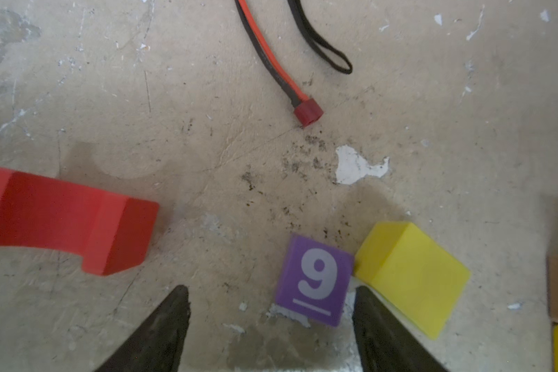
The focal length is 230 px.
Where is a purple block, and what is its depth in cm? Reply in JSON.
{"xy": [313, 281], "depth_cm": 10.4}
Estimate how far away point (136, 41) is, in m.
0.146
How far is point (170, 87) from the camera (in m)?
0.139
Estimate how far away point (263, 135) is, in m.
0.134
